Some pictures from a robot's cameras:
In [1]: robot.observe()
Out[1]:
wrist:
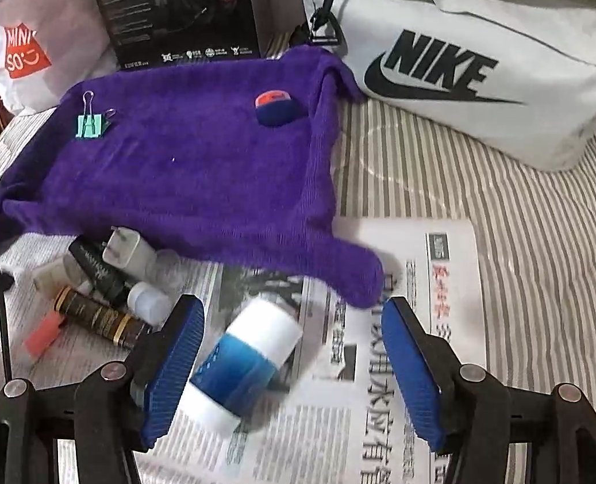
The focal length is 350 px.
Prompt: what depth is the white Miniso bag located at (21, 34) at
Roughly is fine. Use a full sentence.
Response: Seen from the camera, the white Miniso bag located at (21, 34) lies at a depth of 28 cm.

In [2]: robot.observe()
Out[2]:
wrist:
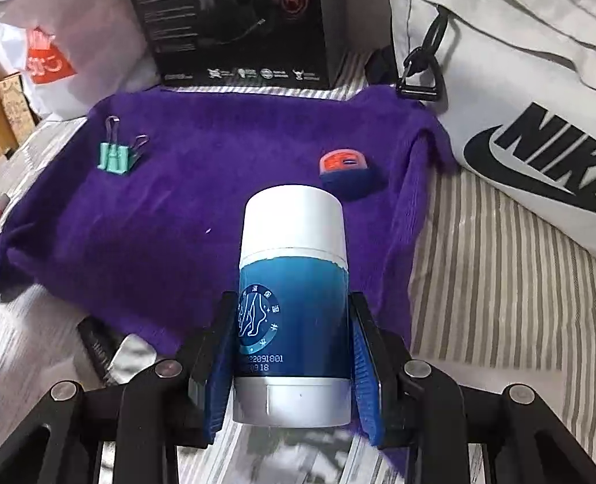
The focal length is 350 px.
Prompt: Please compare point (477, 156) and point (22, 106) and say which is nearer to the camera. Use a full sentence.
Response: Between point (477, 156) and point (22, 106), the one more in the foreground is point (477, 156).

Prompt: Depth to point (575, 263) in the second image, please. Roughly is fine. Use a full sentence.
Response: The image puts point (575, 263) in the second image at a depth of 20 cm.

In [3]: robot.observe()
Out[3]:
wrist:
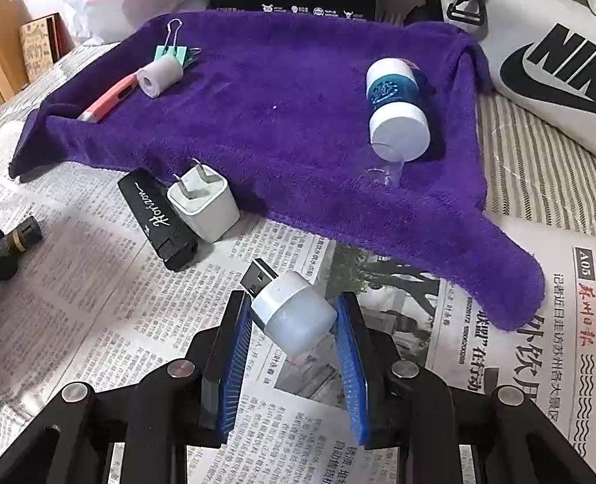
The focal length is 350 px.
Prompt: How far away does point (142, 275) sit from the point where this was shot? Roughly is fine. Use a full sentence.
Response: From the viewpoint of this photo, point (142, 275) is 18 cm away.

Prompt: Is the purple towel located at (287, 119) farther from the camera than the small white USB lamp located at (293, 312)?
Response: yes

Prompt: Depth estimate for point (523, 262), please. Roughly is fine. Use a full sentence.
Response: Seen from the camera, point (523, 262) lies at a depth of 13 cm.

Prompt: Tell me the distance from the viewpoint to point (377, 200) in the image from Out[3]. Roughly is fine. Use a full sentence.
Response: The camera is separated from point (377, 200) in the image from Out[3] by 15 cm.

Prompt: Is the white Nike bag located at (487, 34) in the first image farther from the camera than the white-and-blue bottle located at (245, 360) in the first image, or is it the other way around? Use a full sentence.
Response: Comparing the white Nike bag located at (487, 34) in the first image with the white-and-blue bottle located at (245, 360) in the first image, the object at greater depth is the white Nike bag.

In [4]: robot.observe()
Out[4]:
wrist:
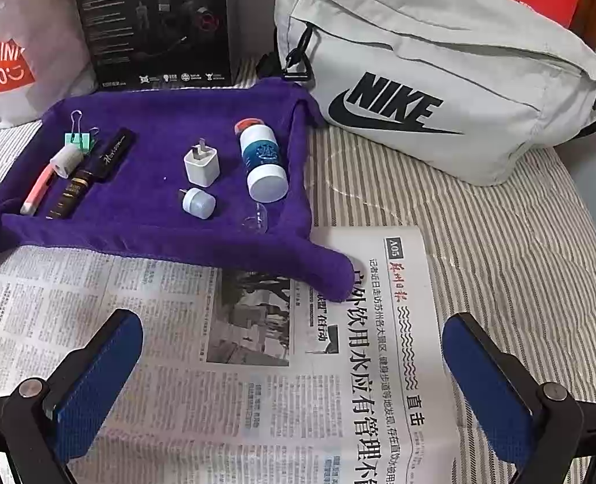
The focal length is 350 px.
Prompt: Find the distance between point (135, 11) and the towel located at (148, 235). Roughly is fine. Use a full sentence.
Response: As the crow flies, point (135, 11) to the towel located at (148, 235) is 31 cm.

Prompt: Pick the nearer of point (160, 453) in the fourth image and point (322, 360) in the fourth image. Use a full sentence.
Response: Of point (322, 360) in the fourth image and point (160, 453) in the fourth image, the one nearer the lens is point (160, 453) in the fourth image.

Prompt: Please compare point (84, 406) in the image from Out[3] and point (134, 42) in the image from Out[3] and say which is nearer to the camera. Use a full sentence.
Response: Of point (84, 406) in the image from Out[3] and point (134, 42) in the image from Out[3], the camera is closer to point (84, 406) in the image from Out[3].

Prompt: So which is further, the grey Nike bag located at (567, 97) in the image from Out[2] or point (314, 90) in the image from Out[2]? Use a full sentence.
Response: Comparing how far the grey Nike bag located at (567, 97) in the image from Out[2] and point (314, 90) in the image from Out[2] are from the camera, the farther is point (314, 90) in the image from Out[2].

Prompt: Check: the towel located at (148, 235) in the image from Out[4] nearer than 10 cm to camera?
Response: no

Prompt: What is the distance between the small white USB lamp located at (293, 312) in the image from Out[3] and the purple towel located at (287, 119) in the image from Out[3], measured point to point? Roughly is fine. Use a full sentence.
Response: The small white USB lamp located at (293, 312) in the image from Out[3] and the purple towel located at (287, 119) in the image from Out[3] are 17 cm apart.

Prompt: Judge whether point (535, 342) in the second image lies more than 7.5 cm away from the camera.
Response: yes

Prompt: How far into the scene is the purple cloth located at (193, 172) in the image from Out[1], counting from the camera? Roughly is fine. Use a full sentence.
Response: The camera's distance to the purple cloth located at (193, 172) in the image from Out[1] comes out to 29 cm.

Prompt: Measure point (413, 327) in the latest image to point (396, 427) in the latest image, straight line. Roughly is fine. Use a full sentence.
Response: Going straight from point (413, 327) in the latest image to point (396, 427) in the latest image covers 8 cm.

